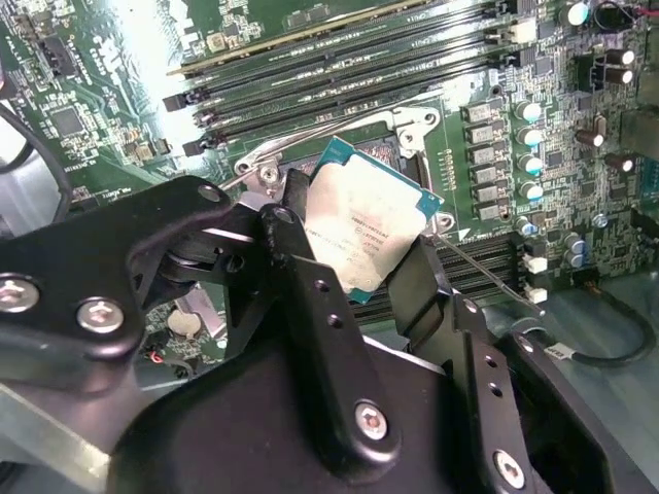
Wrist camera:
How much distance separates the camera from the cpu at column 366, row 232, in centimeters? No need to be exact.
15 cm, roughly.
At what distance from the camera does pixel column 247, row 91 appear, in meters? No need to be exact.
Around 0.19 m.
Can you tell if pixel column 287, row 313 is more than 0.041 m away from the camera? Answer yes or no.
yes
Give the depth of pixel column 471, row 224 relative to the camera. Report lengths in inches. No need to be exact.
Roughly 9 in.
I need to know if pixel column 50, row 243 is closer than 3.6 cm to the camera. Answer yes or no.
no
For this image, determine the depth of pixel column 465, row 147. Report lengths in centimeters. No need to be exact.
Somewhere near 20 cm.
